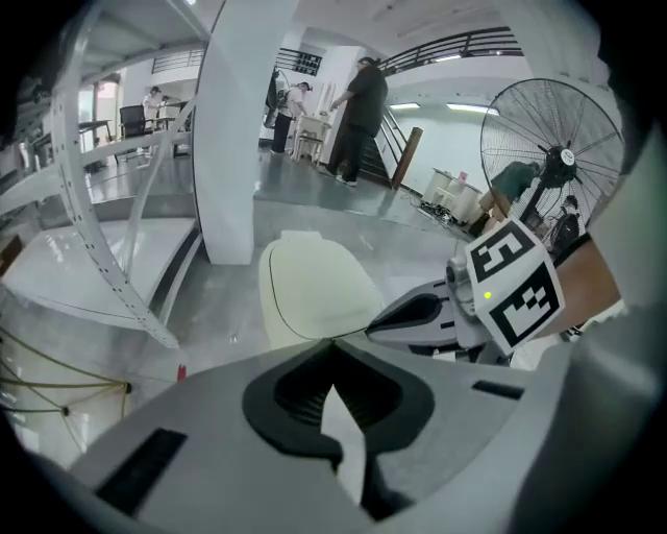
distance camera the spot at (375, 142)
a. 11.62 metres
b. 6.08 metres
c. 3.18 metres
c

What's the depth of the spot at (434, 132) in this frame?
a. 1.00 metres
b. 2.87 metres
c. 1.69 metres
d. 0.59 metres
b

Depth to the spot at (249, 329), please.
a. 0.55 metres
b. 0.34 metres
a

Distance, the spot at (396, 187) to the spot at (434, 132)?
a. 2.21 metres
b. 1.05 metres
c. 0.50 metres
a

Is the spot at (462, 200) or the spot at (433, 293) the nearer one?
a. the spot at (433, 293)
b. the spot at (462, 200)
a

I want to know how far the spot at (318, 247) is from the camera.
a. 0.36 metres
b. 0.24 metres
a

